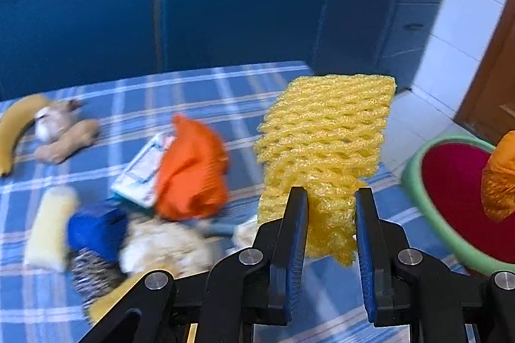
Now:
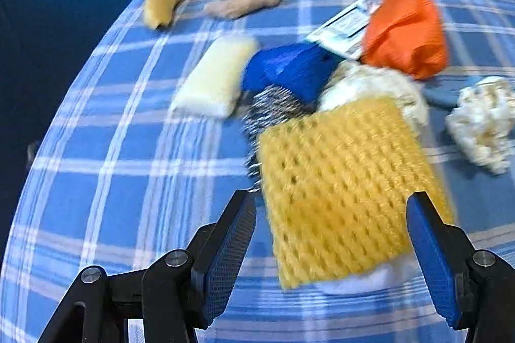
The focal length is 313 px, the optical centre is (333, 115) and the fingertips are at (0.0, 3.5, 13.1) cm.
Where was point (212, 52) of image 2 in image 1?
[44, 208]
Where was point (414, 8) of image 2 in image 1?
[191, 152]
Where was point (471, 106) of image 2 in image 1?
[243, 244]
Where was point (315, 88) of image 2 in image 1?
[115, 247]
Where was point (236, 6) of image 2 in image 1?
[59, 151]
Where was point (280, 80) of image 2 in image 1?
[90, 243]
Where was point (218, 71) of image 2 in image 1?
[51, 228]
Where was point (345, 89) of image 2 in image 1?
[134, 251]
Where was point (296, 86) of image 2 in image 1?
[102, 248]
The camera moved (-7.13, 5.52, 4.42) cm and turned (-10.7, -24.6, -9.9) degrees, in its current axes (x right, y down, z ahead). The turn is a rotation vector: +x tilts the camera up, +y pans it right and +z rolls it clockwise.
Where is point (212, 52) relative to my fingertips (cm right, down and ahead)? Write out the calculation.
Match in image 1: (44, 208)
Lens distortion: too large to triangulate
Depth ≈ 24.5 cm
Right of the camera ≈ -10.1 cm
Down from the camera ≈ -5.3 cm
From the fingertips = (right, down, depth) − fingertips = (-10.1, -5.3, 24.5) − (0.0, 3.5, 13.1) = (-10.1, -8.8, 11.4) cm
Between the fingers? no
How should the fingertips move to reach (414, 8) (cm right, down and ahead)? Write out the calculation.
Match in image 1: (191, 152)
Lens distortion: too large to triangulate
Depth ≈ 23.1 cm
Right of the camera ≈ 6.4 cm
Down from the camera ≈ -8.5 cm
From the fingertips = (right, down, depth) − fingertips = (6.4, -8.5, 23.1) − (0.0, 3.5, 13.1) = (6.4, -12.0, 10.0) cm
Between the fingers? no
